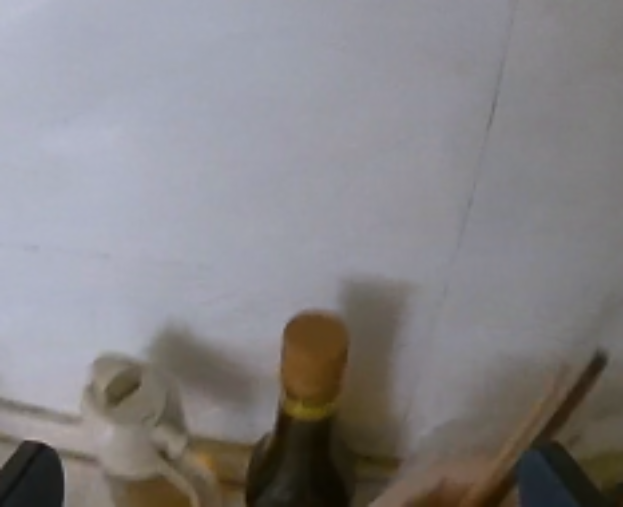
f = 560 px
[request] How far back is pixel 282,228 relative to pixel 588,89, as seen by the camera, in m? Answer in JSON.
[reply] {"value_m": 0.065}
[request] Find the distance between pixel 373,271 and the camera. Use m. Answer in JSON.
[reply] {"value_m": 0.279}
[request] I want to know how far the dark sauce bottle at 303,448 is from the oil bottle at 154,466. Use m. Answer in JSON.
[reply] {"value_m": 0.087}
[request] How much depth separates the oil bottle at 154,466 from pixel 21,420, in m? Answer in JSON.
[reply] {"value_m": 0.120}
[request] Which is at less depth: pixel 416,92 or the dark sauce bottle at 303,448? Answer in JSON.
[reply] {"value": "pixel 416,92"}
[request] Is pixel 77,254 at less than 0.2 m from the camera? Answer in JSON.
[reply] {"value": false}
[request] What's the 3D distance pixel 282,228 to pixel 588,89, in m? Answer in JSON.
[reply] {"value_m": 0.156}
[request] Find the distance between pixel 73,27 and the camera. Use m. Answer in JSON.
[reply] {"value_m": 0.209}
